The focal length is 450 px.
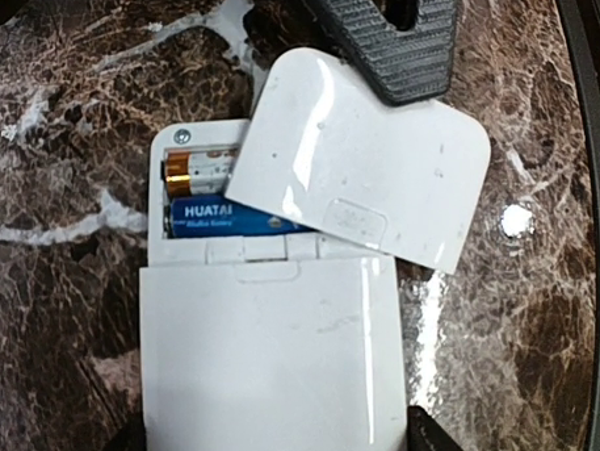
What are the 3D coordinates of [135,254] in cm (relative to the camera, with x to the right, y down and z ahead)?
(-4.1, 0.8, 10.8)

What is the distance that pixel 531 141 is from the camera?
118mm

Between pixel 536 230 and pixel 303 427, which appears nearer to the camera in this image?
pixel 303 427

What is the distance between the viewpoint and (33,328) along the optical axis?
103mm

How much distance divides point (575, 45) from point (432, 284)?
0.324ft

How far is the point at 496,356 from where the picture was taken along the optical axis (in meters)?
0.105

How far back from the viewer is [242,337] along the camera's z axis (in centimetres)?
8.8

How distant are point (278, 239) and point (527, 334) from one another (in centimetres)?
7.0

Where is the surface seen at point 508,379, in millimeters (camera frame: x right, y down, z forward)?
(54, 40, 104)

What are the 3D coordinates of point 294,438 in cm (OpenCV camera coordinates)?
(-0.1, 4.3, 8.4)

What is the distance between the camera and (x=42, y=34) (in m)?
0.122

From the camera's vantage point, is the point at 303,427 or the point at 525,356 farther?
the point at 525,356

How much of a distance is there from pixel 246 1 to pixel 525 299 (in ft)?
0.384

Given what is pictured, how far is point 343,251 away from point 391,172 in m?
0.020

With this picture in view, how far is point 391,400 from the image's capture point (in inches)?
3.42

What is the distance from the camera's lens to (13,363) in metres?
0.100

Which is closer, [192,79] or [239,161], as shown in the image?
[239,161]

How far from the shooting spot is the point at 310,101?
3.52 inches

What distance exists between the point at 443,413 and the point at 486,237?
46mm

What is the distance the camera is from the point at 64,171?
11.2 centimetres

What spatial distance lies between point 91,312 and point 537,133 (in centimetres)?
13.3
